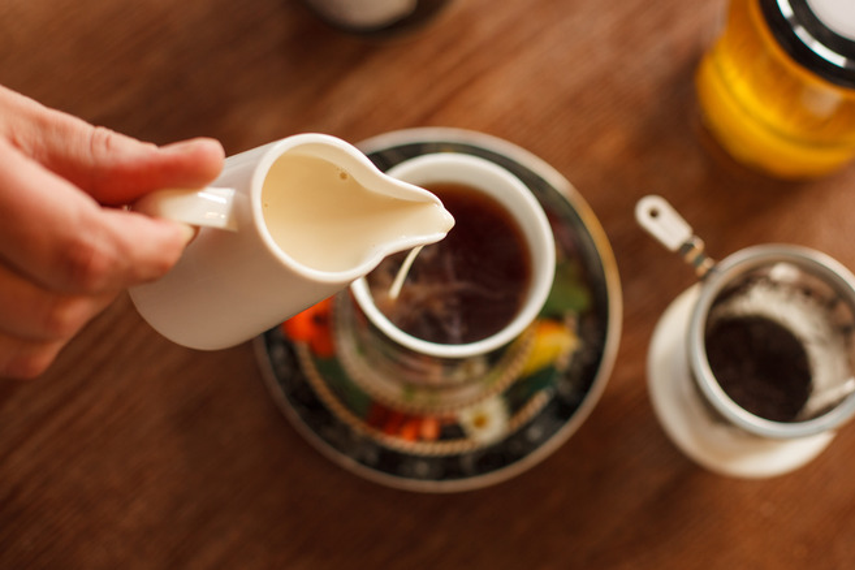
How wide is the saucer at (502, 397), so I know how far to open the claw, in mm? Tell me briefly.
Looks like 156 mm.

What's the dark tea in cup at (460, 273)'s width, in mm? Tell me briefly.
63 mm, roughly.

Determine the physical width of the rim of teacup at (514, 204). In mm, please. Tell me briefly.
Best guess: 76 mm.

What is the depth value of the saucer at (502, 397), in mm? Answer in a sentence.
Its depth is about 463 mm.

